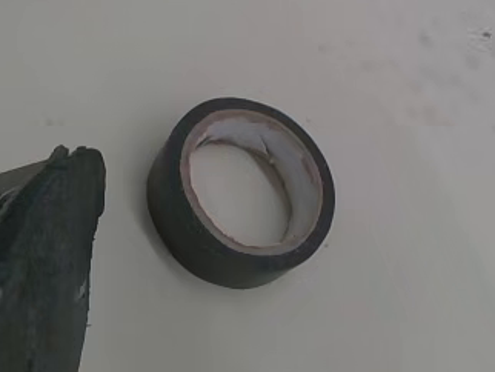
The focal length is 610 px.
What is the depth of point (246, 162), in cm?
18.4
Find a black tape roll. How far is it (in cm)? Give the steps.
Location: (242, 123)
Edges: (187, 114), (289, 268)
Span in the image = √((289 - 187)² + (268 - 114)²) = 185 px
Physical span ≈ 4.9 cm
Distance from the camera = focal length · physical span / span in the image = 610 · 4.9 / 185 = 16.2 cm
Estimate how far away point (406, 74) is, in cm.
24.2
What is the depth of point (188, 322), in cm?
15.2
